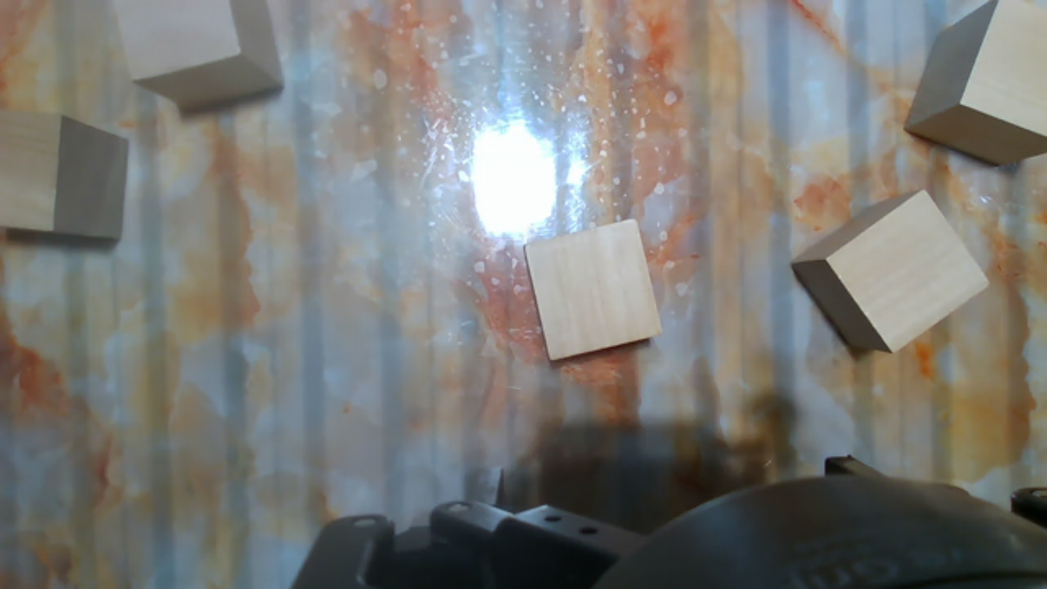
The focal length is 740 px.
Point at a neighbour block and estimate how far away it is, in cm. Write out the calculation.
Location: (62, 157)
Endpoints: (56, 232), (65, 118)
Size in the image = sqrt((65 - 56)**2 + (232 - 118)**2) = 114 px
Actual size ~ 5.8 cm
Depth = focal length * actual size / size in the image = 740 * 5.8 / 114 = 37.6 cm
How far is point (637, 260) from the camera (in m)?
0.37
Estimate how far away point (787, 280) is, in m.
0.43
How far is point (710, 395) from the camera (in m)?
0.43
